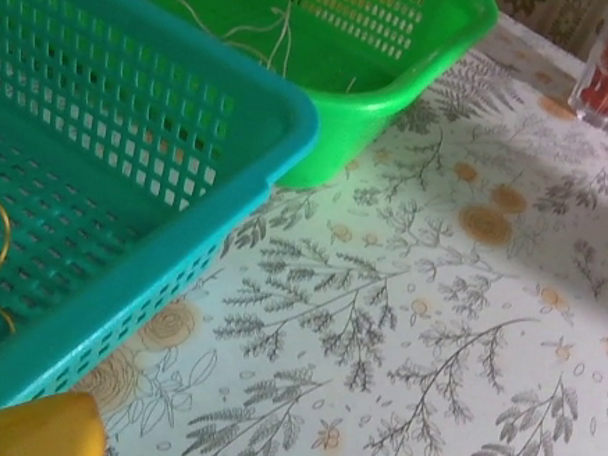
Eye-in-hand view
what is distance of the point at (91, 444) to the camera
A rough figure will do.
10 cm

How far away from the viewer does the point at (188, 342) sit? A rough figure will do.
27 cm

Of the point at (333, 405) and the point at (330, 255), which sits deeper in the scene?
The point at (330, 255)

Tell me: the point at (24, 359) or the point at (441, 218), which is nearer the camera?
The point at (24, 359)

